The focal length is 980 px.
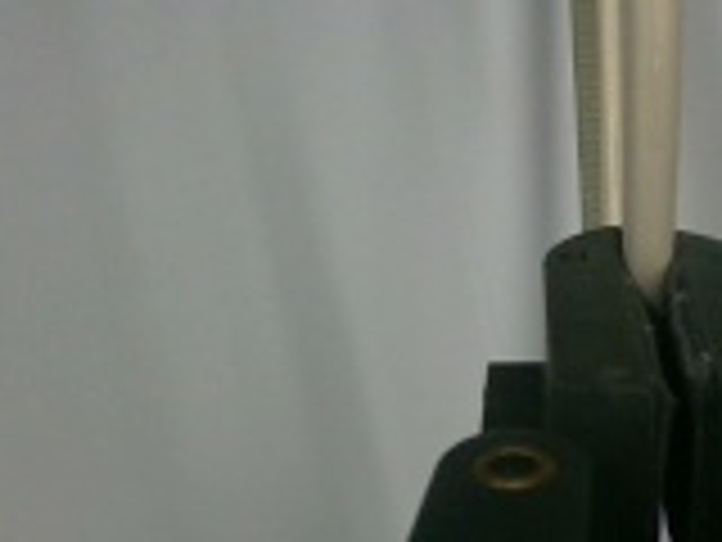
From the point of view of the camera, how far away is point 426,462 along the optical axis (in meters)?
0.216

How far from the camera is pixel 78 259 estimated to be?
0.241 m

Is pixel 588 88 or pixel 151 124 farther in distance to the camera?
pixel 151 124

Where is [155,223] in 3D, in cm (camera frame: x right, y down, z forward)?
(-4.5, -1.1, 23.9)

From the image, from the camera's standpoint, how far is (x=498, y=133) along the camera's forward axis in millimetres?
226

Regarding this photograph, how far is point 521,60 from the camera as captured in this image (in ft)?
0.750

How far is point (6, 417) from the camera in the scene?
0.237 m

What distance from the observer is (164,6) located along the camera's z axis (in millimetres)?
249

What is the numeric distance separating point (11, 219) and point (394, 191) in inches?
3.51

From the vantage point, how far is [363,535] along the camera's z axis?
0.216 m

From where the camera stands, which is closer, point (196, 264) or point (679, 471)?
point (679, 471)

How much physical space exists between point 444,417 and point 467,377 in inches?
0.40

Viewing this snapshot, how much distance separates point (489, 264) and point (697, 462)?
0.469 ft

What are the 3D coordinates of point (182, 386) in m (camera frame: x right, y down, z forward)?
(-0.038, 0.025, 0.230)

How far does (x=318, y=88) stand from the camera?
0.238m

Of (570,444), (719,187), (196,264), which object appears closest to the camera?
(570,444)

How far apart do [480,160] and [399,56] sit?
32mm

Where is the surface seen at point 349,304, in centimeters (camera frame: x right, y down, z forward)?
(-0.1, 0.8, 22.6)

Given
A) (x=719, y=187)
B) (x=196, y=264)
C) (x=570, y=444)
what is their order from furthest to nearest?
1. (x=196, y=264)
2. (x=719, y=187)
3. (x=570, y=444)

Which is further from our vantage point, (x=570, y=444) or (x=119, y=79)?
(x=119, y=79)

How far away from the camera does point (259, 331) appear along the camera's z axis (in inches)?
9.01

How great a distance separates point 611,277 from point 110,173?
16.5cm
